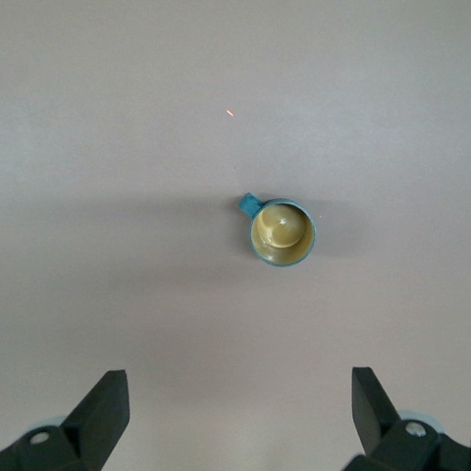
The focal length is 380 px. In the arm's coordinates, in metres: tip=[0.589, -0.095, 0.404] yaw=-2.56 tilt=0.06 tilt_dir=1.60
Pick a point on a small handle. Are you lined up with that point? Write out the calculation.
Small handle: pixel (250, 205)
Going straight down, the gripper lands at: (264, 232)
Offset right in the image ≈ -0.017 m
Offset up in the image ≈ 0.041 m
Image right, in the arm's axes = (cos(yaw), sin(yaw)) = (cos(-2.56), sin(-2.56)) = (-0.836, -0.549)
Image up, in the arm's axes = (-sin(yaw), cos(yaw)) = (0.549, -0.836)
Move = offset right × image right + offset up × image up = -0.017 × (-0.836, -0.549) + 0.041 × (0.549, -0.836) = (0.037, -0.025) m
Target = tip + move = (0.589, -0.095) + (0.037, -0.025) = (0.626, -0.120) m
Length of the move = √(0.037² + (-0.025)²) = 0.045 m
Lined up (within 0.02 m)? 0.045 ≥ 0.02, so no
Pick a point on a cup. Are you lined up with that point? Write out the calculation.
Cup: pixel (281, 226)
Going straight down, the gripper lands at: (264, 232)
Offset right in the image ≈ 0.025 m
Offset up in the image ≈ 0.009 m
Image right, in the arm's axes = (cos(yaw), sin(yaw)) = (cos(-2.56), sin(-2.56)) = (-0.836, -0.549)
Image up, in the arm's axes = (-sin(yaw), cos(yaw)) = (0.549, -0.836)
Move = offset right × image right + offset up × image up = 0.025 × (-0.836, -0.549) + 0.009 × (0.549, -0.836) = (-0.016, -0.021) m
Target = tip + move = (0.589, -0.095) + (-0.016, -0.021) = (0.573, -0.116) m
Length of the move = √((-0.016)² + (-0.021)²) = 0.026 m
Lined up (within 0.02 m)? 0.026 ≥ 0.02, so no
